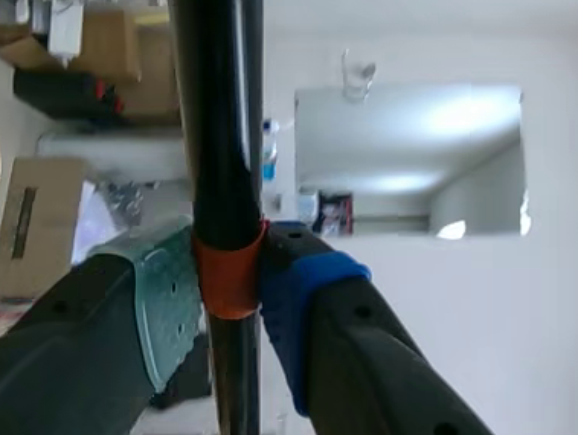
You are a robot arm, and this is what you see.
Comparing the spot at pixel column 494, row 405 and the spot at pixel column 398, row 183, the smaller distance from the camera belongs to the spot at pixel column 494, row 405.
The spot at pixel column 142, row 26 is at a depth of 2.08 metres.
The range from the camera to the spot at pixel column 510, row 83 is 2.27 metres.
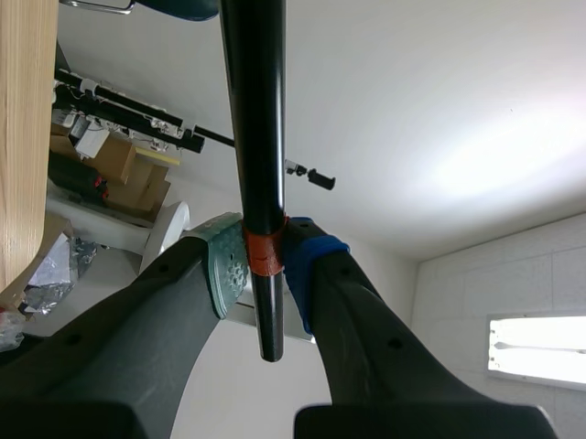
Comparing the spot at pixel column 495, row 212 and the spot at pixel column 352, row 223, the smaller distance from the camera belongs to the spot at pixel column 495, row 212.
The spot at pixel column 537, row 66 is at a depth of 1.00 metres.
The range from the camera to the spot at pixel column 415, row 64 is 1.11 metres.
